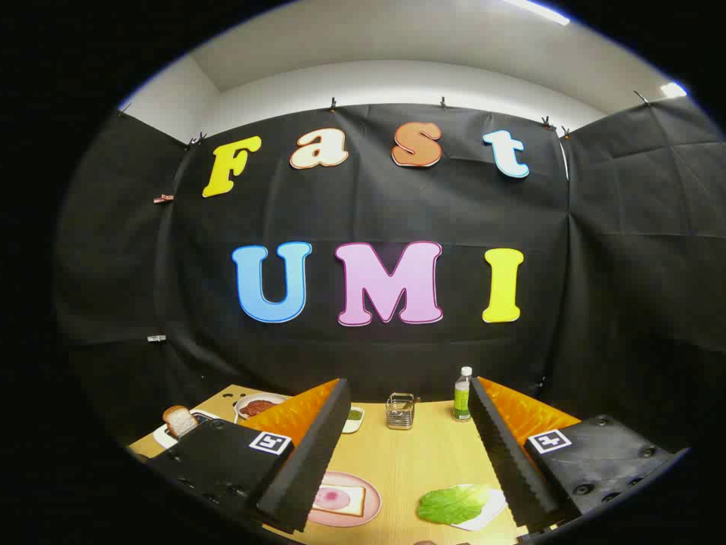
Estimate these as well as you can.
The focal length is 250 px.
- Please estimate how far the spot at column 516, row 303 lies from the spot at column 487, row 277. Use metres. Digits only.
= 0.174
- Quick one: depth of the spot at column 313, row 192? Use metres. Digits only.
= 0.893
- Estimate depth: the spot at column 479, row 126. Use metres. Digits only.
= 0.831
- 0.36 meters — is the spot at column 487, row 277 closer than that to the camera? (yes/no)
= No
- How much distance separates the camera from the spot at column 525, row 128? Use metres. Digits only.
= 0.814
- Less than 2 meters between the lens and the spot at column 305, row 194? (yes/no)
= Yes
